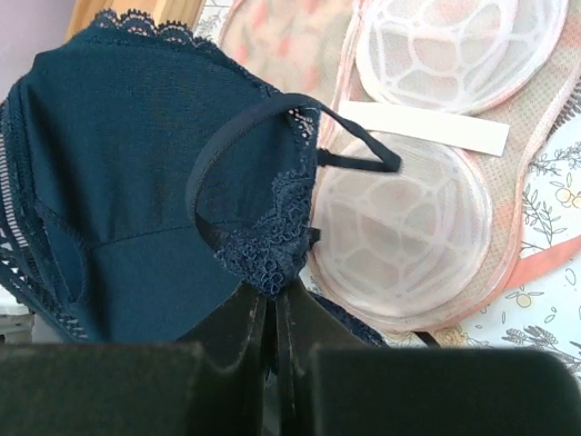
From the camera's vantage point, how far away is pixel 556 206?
30.0 centimetres

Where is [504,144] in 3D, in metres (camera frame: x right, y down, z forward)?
(0.149, -0.051, 0.306)

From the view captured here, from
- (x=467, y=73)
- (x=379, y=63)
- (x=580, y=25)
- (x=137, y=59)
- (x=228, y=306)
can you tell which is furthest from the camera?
(x=379, y=63)

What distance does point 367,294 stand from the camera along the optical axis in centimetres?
37.9

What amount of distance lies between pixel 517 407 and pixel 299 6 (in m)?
0.465

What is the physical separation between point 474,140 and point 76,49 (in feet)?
0.868

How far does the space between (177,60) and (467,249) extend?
0.248 m

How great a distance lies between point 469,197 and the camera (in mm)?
316

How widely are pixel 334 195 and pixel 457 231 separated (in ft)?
0.370

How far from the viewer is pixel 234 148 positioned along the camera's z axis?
139mm

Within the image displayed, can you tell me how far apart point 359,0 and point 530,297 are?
280mm

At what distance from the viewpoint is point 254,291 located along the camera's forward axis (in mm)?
109

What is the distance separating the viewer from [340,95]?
0.386 meters

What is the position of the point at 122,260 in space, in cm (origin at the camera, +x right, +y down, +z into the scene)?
(-6.5, 1.7, 16.6)

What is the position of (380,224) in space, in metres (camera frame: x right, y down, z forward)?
(0.075, 0.005, 0.370)

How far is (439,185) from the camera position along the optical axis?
335mm

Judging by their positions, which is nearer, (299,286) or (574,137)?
(299,286)

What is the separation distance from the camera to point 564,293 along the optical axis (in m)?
0.295

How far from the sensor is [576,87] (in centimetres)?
29.5

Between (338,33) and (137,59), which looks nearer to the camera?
(137,59)

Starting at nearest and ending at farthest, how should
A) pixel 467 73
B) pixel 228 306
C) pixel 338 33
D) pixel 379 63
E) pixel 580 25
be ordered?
pixel 228 306, pixel 580 25, pixel 467 73, pixel 379 63, pixel 338 33

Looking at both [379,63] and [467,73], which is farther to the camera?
[379,63]

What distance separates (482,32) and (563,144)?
10.0 cm
